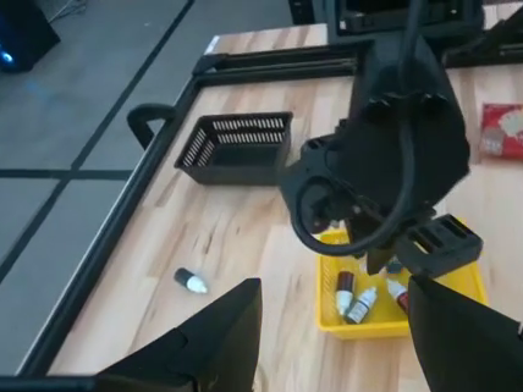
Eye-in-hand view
1. Does the black tray seen at (236, 148) have a width larger than 10 cm?
[1] Yes
[2] No
1
2. Which is closer: the small bottle seen at (362, 307), the black tray seen at (236, 148)?
[1] the black tray
[2] the small bottle
2
3. What is the Euclidean distance between the white cap seen at (396, 288) and the black tray seen at (236, 148)?
[1] 111.3 cm
[2] 62.6 cm
[3] 35.2 cm
[4] 198.0 cm
3
